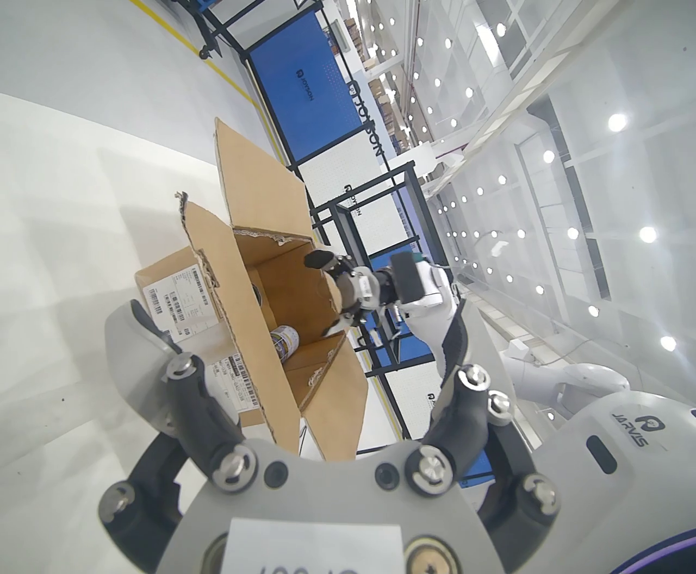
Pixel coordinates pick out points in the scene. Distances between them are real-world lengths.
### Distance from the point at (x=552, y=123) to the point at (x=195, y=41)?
5.06 m

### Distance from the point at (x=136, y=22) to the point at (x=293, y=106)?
1.90 m

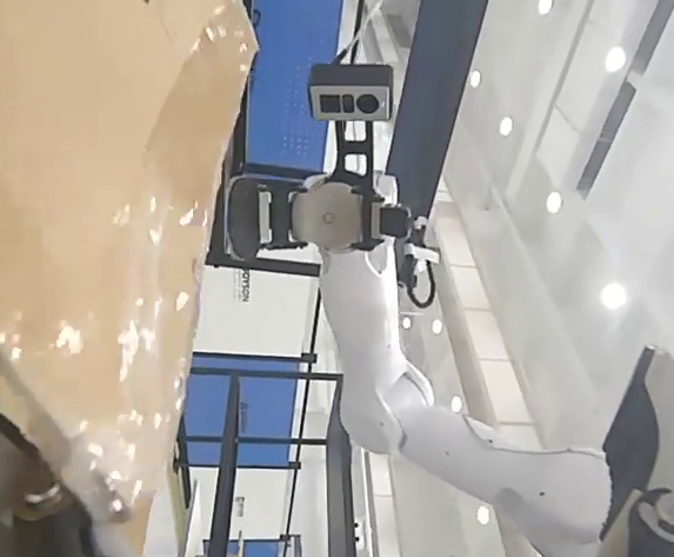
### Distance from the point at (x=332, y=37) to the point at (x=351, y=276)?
2.62 m

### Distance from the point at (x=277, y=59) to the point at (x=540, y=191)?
3.66 m

